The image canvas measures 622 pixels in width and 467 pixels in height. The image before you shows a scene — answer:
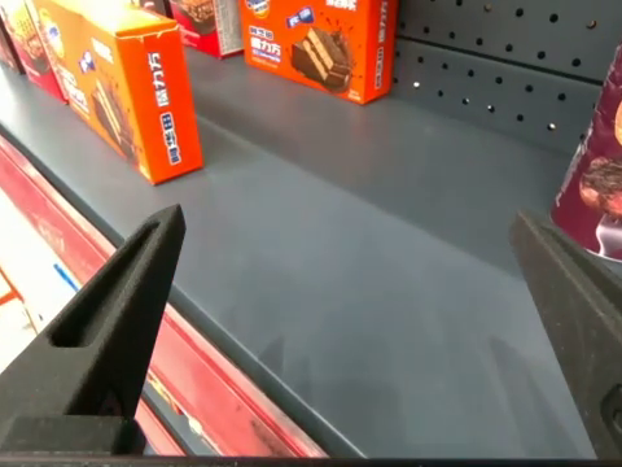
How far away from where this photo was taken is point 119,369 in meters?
0.08

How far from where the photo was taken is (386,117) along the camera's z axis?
1.363 ft

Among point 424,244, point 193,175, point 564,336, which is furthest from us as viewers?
point 193,175

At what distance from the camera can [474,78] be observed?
0.40 meters

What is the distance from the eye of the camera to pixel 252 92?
46.3cm

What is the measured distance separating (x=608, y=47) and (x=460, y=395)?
30.3 centimetres

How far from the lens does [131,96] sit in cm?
27.9

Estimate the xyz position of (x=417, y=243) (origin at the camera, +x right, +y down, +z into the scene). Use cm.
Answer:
(6.4, 0.6, 25.2)

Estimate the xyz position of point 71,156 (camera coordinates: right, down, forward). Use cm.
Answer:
(-19.5, -6.3, 34.8)

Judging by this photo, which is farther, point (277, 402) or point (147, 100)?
point (147, 100)

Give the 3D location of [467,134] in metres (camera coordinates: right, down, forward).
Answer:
(0.146, -0.092, 0.390)

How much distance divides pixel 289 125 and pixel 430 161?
13.6 cm

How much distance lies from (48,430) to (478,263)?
0.722ft

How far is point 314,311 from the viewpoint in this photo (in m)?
0.22

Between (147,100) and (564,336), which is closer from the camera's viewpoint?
(564,336)

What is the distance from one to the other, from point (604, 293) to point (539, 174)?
0.27 m

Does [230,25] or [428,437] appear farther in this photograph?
[230,25]

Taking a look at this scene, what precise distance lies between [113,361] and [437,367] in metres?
0.15

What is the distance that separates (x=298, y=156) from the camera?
341mm

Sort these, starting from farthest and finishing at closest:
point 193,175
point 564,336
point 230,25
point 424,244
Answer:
1. point 230,25
2. point 193,175
3. point 424,244
4. point 564,336

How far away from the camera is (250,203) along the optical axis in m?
0.29

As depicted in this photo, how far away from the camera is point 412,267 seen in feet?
0.78

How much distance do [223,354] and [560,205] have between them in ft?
0.74
